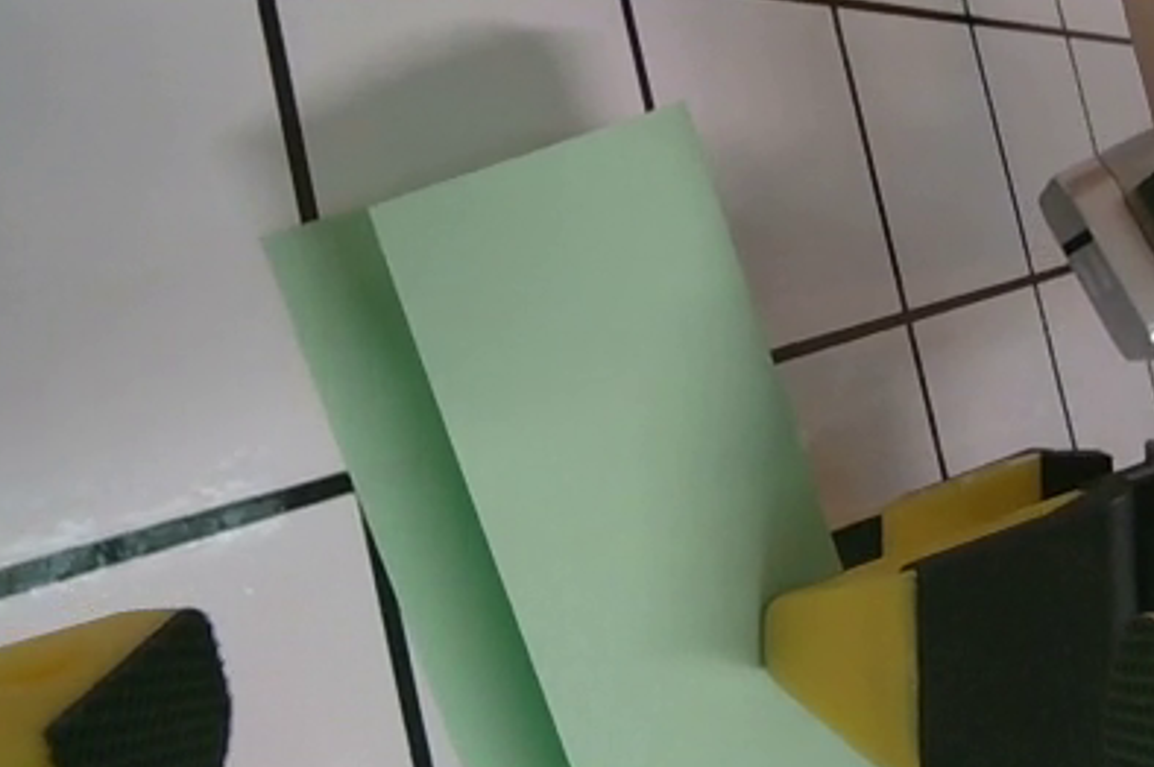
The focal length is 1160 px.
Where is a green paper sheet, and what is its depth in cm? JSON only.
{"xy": [534, 346], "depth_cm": 19.9}
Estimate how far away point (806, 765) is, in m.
0.221
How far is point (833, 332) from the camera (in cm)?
32.0
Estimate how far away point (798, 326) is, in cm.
30.8
